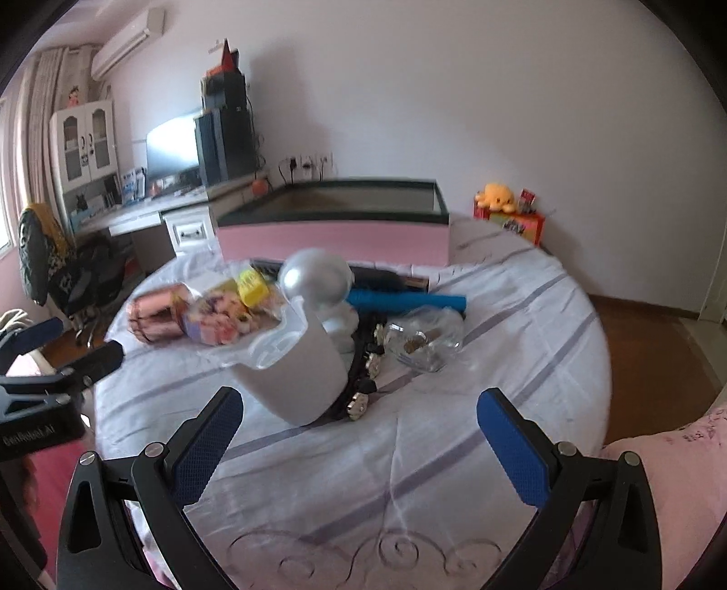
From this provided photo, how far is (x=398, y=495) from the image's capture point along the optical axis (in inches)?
3.99

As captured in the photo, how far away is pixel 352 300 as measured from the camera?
0.685 ft

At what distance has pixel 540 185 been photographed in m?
1.104

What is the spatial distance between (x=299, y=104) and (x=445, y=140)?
744 mm

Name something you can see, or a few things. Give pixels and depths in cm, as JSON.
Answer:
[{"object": "bench", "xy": [454, 431], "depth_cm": 12.7}, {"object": "pink tray", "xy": [333, 238], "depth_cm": 29.1}, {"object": "white cup", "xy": [295, 368], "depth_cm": 12.6}]

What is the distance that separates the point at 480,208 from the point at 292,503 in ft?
4.234

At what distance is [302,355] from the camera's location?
0.128 m

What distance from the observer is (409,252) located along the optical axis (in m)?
0.283

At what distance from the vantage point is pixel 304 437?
5.12 inches

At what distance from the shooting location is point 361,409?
0.463 ft

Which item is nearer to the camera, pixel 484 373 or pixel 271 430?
pixel 271 430

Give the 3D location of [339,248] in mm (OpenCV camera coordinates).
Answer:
(-19, -67, 296)

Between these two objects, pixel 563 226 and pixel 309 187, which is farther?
pixel 563 226

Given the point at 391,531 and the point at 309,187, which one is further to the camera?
the point at 309,187

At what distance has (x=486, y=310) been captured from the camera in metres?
0.212

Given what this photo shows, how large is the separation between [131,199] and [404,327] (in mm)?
2278

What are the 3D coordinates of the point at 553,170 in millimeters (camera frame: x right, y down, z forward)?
(999, -718, 1038)

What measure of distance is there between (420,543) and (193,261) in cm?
39.2
